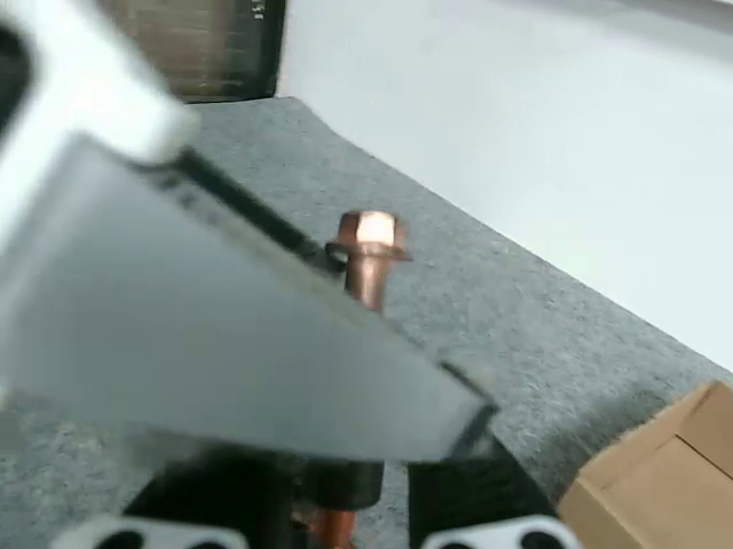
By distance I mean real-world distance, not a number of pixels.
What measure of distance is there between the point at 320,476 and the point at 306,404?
6.0cm

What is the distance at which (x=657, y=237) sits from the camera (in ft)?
1.423

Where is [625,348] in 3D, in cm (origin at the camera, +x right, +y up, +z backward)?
(19.9, -5.9, -41.8)

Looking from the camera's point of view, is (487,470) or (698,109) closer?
(487,470)

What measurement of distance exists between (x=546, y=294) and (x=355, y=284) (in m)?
0.376

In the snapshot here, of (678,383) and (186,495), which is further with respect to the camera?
(678,383)

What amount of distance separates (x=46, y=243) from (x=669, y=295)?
0.482 meters

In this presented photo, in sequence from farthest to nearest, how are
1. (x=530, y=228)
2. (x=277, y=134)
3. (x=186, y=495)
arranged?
(x=277, y=134), (x=530, y=228), (x=186, y=495)

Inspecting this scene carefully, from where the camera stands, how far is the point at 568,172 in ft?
1.551

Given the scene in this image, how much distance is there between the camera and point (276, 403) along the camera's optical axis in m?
0.058

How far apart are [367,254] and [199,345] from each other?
0.217 ft

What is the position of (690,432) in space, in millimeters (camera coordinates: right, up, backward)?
(200, -102, -334)

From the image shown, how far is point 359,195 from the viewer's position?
0.544 m

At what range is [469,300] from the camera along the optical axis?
425mm

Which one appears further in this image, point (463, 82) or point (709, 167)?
point (463, 82)

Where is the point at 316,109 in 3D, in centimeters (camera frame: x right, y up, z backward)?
(-8.4, 22.5, -69.9)

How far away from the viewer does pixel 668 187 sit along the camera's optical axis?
418mm

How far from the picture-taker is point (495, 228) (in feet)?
1.789

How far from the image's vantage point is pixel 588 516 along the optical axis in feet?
0.757

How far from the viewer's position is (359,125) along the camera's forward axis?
0.651 metres

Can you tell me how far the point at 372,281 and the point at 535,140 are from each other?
0.420 m

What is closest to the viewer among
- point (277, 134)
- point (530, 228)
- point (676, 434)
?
point (676, 434)
